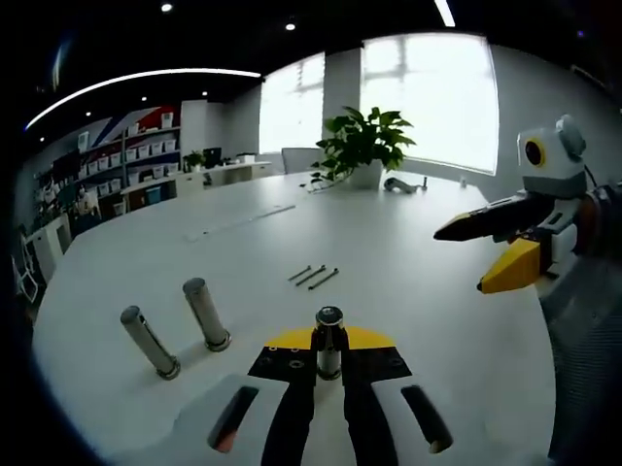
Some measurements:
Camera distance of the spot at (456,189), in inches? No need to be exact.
roughly 43 inches

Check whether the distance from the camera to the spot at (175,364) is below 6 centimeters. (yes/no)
no

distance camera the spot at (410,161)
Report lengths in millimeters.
roughly 2288 millimeters

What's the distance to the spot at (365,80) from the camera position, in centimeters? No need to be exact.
roughly 222 centimeters

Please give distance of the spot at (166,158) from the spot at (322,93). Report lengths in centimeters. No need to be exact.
roughly 369 centimeters

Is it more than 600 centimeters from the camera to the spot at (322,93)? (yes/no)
no

